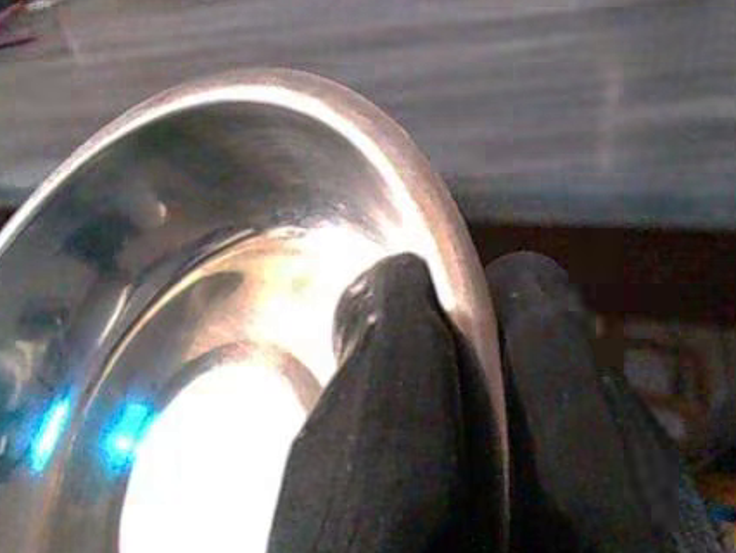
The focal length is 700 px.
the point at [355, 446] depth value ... 0.06 meters
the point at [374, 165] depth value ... 0.10 meters
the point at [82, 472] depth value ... 0.17 meters
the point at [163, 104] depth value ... 0.14 meters
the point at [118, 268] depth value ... 0.17 meters
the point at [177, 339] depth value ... 0.17 meters
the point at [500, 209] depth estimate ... 0.27 meters
